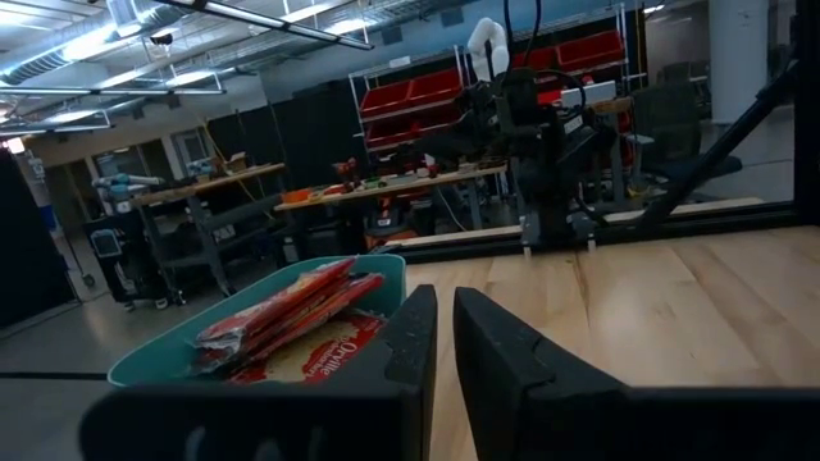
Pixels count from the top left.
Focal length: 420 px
(1) The distance from the gripper fingertips to the basket near x=153, y=361 is what?
Solution: 38.3 cm
